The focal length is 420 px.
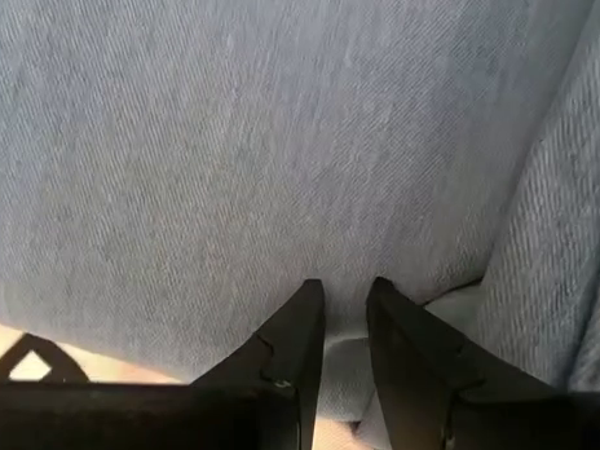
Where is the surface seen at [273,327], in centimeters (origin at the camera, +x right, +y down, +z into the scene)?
(-0.5, 1.9, 7.9)

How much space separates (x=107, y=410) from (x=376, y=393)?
83mm

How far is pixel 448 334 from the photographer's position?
0.076 m

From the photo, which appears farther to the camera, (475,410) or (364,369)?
(364,369)

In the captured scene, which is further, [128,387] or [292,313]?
[292,313]

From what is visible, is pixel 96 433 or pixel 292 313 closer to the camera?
pixel 96 433

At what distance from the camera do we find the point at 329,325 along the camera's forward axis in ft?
0.355

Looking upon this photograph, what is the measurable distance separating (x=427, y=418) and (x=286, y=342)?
0.084 feet

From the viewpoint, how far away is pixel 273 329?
7.8cm

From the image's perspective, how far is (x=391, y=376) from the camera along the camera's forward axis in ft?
0.273

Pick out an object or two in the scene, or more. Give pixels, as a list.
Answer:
- cloth (343,295)

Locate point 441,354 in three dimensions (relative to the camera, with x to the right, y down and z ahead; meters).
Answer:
(0.023, 0.021, 0.068)

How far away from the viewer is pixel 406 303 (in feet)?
0.301

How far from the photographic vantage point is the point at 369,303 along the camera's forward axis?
103 mm

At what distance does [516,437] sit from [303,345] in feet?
0.117

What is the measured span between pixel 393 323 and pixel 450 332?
0.011 meters

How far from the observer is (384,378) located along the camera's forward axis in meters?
0.087

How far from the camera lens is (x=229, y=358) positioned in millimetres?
67
